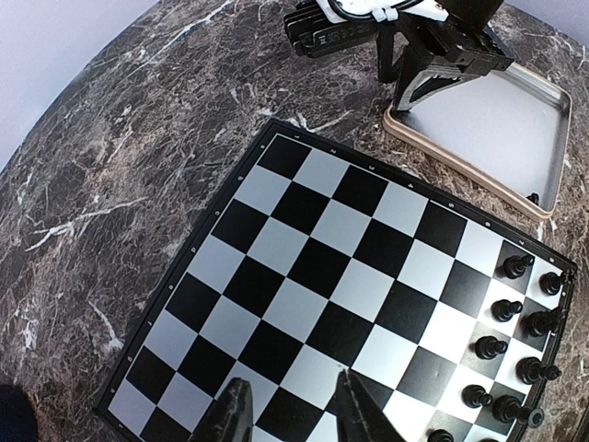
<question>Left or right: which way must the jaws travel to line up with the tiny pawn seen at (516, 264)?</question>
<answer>right</answer>
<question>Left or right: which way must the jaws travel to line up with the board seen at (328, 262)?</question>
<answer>right</answer>
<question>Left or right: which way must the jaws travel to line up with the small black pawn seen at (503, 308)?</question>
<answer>right</answer>
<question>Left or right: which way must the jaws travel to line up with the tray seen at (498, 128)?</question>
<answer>right</answer>
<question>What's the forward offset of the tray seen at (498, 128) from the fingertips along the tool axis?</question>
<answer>~19.5 centimeters</answer>
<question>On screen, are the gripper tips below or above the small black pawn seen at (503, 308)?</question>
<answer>below</answer>
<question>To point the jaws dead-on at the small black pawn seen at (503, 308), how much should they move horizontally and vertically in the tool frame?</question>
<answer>right 13.9 centimeters, down 3.3 centimeters</answer>
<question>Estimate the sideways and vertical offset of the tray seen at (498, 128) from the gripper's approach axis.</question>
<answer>right 19.5 centimeters, up 6.9 centimeters</answer>
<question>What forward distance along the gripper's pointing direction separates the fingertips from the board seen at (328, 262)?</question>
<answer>~11.3 centimeters</answer>
